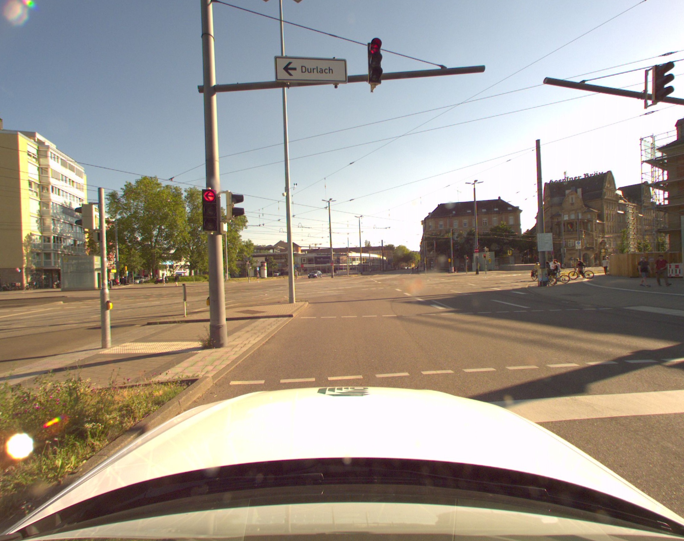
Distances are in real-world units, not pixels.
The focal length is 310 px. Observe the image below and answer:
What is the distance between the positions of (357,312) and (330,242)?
44321 millimetres

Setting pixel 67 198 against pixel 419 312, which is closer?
pixel 419 312

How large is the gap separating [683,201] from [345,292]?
2883 cm

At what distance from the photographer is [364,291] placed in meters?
20.8

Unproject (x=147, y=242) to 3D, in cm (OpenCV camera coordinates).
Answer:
(-3422, -485, 5402)

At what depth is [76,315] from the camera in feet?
42.7

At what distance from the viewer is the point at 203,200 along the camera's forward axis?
595cm

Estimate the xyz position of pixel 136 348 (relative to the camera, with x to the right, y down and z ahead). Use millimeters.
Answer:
(-4382, 1646, 6580)

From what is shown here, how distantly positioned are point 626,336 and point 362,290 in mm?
15385

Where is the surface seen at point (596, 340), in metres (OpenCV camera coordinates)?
(5.33, 1.44, 6.56)

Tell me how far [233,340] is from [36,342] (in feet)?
17.2

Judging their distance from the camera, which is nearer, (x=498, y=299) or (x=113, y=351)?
(x=113, y=351)

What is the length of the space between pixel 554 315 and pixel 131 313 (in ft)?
52.0

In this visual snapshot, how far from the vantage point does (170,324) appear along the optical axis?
9.65 meters

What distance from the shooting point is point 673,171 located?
87.4ft

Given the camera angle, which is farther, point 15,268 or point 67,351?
point 15,268

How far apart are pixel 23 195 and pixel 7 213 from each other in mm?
3239

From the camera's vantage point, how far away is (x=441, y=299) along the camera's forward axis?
1575 centimetres

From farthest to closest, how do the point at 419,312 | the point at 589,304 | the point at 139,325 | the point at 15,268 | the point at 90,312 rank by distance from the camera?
the point at 15,268 → the point at 90,312 → the point at 589,304 → the point at 419,312 → the point at 139,325

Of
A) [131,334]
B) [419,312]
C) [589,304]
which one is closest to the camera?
[131,334]

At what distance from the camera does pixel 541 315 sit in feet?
33.1

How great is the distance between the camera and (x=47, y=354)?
6.60 meters

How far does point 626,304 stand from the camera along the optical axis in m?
12.4
